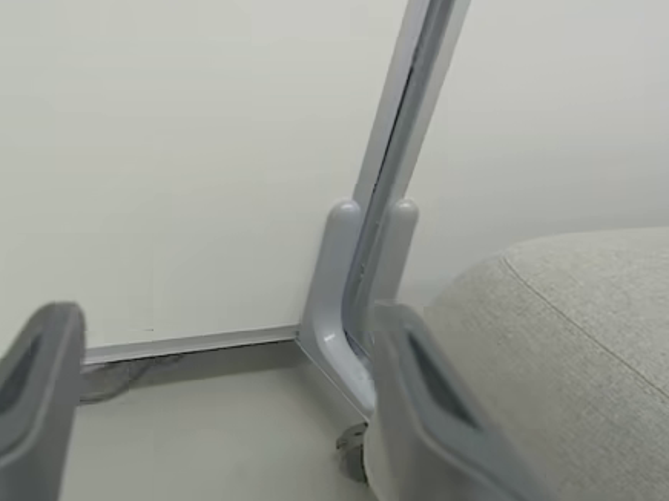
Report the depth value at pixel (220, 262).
about 30.3 inches
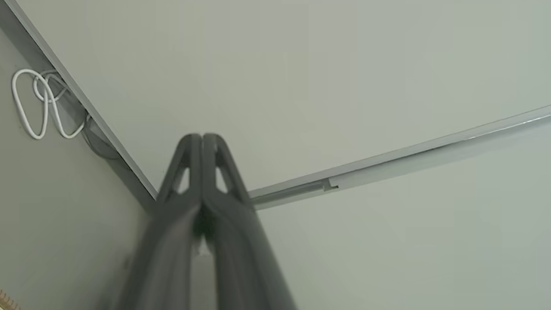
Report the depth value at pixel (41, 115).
about 26.9 inches
